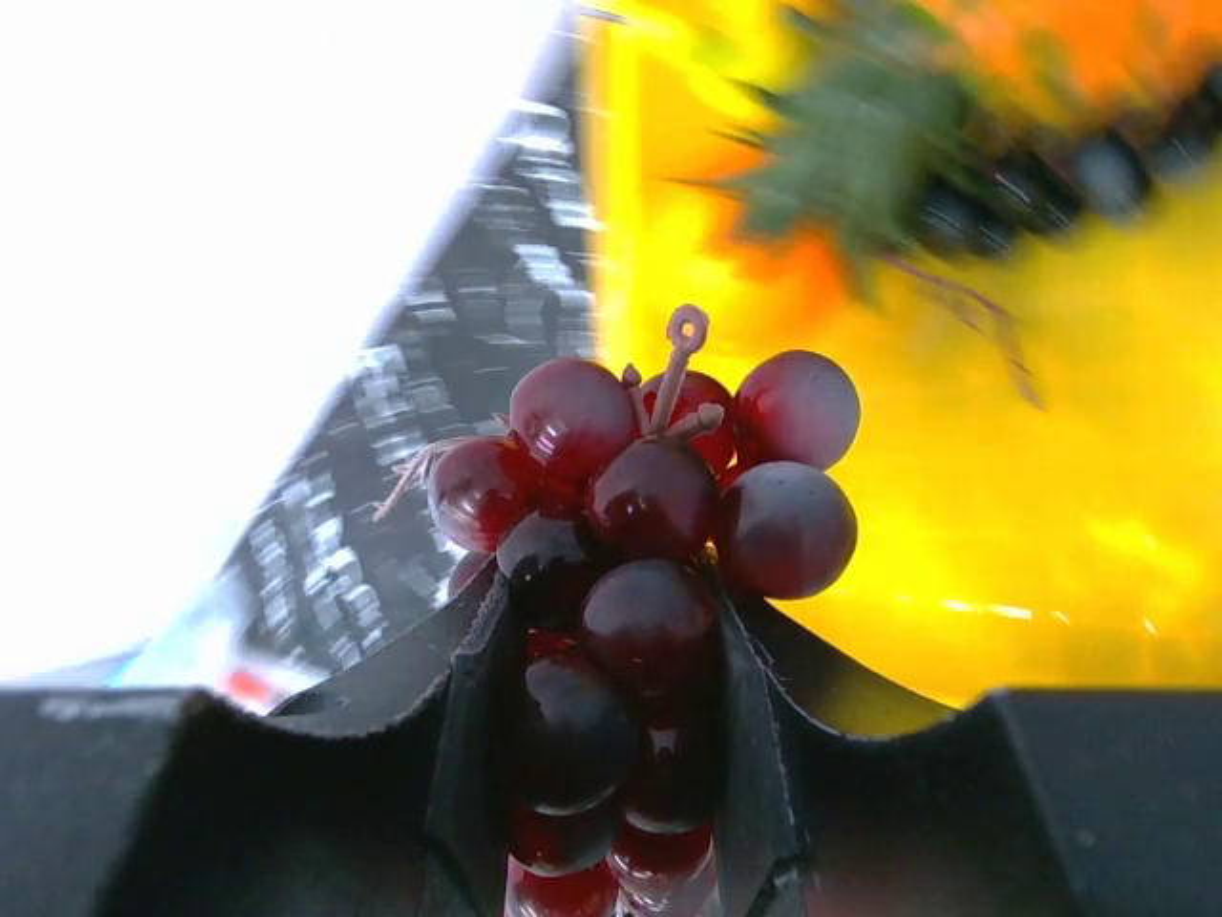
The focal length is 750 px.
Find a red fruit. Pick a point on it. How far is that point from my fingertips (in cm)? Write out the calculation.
Where the fingertips would meet: at (609, 564), depth ≈ 14.9 cm
Red fruit: at (787, 524), depth ≈ 11.4 cm
Ahead = object depth − fingertip depth = 11.4 − 14.9 = -3.5 cm
Right of the fingertips ≈ 2.7 cm
Down from the fingertips ≈ -1.1 cm
Straight-line distance = √(ahead² + right² + down²) = √((-3.5)² + 2.7² + (-1.1)²) = 4.6 cm
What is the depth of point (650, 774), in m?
0.108
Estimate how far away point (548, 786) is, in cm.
9.9
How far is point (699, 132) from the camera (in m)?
0.262
